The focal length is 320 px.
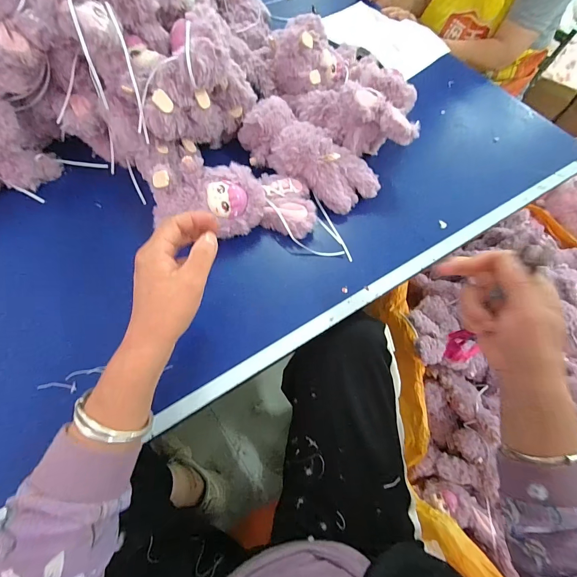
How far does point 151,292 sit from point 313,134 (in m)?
0.343

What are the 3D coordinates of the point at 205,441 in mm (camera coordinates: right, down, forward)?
(-212, 387, 807)

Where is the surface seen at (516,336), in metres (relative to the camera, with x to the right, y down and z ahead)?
(0.204, 0.043, 0.295)

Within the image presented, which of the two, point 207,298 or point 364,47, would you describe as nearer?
point 207,298

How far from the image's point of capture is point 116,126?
0.422 m

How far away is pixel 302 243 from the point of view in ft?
1.551

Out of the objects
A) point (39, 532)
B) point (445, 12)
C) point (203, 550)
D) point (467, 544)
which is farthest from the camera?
point (445, 12)

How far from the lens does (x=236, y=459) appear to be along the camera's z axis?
808mm

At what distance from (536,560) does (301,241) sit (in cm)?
42.6

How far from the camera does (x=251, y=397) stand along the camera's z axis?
885 millimetres

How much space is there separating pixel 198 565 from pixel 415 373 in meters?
0.543

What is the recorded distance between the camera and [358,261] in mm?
465

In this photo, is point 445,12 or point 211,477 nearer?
point 211,477

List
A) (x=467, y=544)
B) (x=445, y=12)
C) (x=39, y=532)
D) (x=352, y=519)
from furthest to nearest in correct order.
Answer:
(x=445, y=12)
(x=467, y=544)
(x=352, y=519)
(x=39, y=532)

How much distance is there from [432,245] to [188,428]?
0.705m

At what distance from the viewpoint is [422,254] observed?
48.1 cm

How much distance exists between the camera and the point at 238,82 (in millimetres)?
481

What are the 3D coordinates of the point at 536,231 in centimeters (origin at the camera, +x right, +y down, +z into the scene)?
(77.1, -17.9, 102.7)

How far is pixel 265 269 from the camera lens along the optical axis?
44.6cm

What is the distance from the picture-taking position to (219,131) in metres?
0.514

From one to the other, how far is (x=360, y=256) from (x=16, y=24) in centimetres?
55.1

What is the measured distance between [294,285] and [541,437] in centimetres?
30.0

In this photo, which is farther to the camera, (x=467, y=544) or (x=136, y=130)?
(x=467, y=544)
